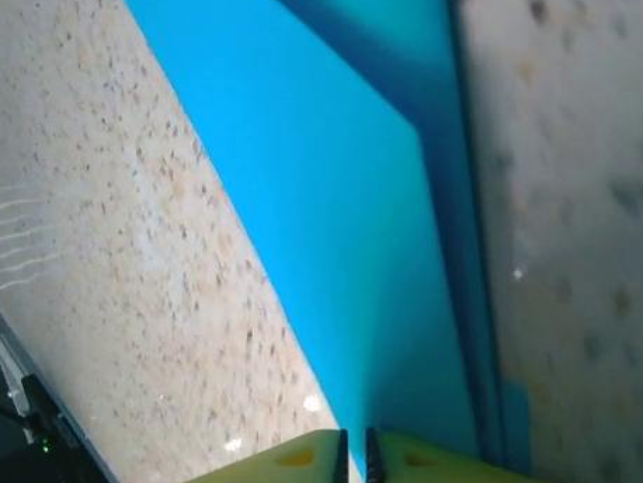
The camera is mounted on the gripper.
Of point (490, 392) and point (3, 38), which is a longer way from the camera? point (3, 38)
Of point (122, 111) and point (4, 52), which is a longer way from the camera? point (4, 52)
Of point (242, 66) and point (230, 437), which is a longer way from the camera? point (230, 437)
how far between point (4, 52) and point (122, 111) 11.3 cm
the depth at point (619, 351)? 6.0 cm
